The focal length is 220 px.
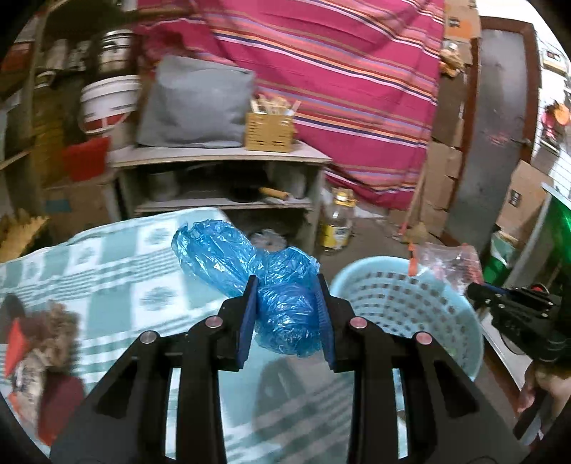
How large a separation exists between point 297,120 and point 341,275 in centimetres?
88.5

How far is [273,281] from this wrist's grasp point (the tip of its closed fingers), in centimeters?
0.9

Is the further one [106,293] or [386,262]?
[386,262]

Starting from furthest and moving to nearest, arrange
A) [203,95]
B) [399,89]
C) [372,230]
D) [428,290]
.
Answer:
[372,230] > [399,89] > [203,95] > [428,290]

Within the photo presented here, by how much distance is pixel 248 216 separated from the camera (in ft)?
3.367

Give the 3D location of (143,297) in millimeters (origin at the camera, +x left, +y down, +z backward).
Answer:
(189, 94, -239)

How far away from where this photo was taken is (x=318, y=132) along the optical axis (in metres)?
1.017

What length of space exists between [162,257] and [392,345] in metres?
0.341

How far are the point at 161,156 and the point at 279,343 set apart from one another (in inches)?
27.82

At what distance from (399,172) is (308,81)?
826 mm

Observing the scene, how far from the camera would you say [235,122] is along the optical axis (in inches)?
26.98

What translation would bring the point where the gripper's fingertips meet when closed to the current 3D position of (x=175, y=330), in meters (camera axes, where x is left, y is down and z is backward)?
(0.125, 0.083, -0.078)

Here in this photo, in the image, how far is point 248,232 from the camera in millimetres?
964

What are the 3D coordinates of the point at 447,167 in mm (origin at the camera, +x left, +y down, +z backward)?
(-1193, -442, -1259)

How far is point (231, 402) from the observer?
0.149 metres

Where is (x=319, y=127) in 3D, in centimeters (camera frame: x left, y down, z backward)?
(-17.1, -49.1, -100.2)

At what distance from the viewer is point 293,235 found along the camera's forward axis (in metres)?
1.070

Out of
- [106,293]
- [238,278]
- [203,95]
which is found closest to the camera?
[238,278]

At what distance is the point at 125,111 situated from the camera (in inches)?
24.91

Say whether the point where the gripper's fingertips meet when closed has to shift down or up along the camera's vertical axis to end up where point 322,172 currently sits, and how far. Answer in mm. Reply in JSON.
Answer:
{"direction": "up", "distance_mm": 230}

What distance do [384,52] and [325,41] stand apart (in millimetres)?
378

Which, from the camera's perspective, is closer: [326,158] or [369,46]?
[326,158]

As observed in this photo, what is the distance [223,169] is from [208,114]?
0.318 m

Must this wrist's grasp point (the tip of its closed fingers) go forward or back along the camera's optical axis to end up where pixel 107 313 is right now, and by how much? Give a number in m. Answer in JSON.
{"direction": "forward", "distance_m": 0.070}

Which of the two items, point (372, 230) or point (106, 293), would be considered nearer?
point (106, 293)

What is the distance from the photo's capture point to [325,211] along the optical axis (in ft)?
3.709

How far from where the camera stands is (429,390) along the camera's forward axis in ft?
0.129
